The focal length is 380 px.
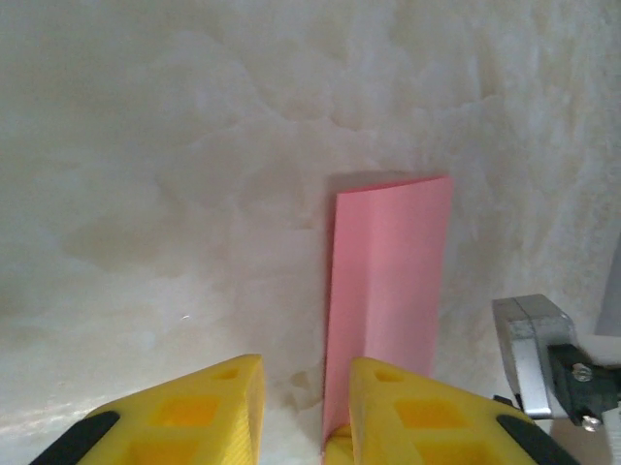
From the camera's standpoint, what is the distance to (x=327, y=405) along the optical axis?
18.5 cm

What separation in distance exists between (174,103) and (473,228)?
0.208m

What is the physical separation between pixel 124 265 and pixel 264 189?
0.176ft

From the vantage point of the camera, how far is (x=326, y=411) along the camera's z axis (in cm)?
18.6

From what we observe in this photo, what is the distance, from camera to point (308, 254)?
0.159m

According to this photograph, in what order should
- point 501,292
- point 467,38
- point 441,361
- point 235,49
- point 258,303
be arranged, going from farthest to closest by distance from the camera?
point 501,292 → point 441,361 → point 467,38 → point 258,303 → point 235,49

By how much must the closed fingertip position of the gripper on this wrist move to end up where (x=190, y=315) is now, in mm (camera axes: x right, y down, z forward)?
(-39, -7, 35)

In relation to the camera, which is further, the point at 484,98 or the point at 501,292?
the point at 501,292

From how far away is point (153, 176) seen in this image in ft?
0.369

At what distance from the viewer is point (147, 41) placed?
104 mm

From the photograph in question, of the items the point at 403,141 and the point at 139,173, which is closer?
the point at 139,173

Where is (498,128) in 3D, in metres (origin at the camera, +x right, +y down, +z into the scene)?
(0.127, -0.071, 0.248)

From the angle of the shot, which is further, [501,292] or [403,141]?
[501,292]

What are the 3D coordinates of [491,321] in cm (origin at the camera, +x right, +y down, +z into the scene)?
(14.8, 6.8, 30.0)

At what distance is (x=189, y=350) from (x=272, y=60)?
0.104m

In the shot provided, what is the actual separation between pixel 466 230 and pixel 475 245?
0.020m

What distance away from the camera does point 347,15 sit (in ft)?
0.488

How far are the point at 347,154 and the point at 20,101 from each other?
113mm

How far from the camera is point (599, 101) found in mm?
378

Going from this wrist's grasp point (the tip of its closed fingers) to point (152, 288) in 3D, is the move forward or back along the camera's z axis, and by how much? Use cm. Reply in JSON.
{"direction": "forward", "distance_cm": 2.5}

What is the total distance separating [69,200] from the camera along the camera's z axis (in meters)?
0.099

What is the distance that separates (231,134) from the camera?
0.414ft

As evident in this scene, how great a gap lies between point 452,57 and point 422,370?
18.5cm

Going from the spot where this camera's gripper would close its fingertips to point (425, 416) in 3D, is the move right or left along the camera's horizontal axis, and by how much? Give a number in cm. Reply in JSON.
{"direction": "right", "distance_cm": 2.2}

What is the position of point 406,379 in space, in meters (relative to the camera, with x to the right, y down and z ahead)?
(0.021, 0.029, 0.077)

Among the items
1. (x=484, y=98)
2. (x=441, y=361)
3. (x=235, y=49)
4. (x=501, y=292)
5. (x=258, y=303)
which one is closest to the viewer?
(x=235, y=49)

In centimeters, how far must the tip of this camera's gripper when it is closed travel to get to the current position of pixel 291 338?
6.9
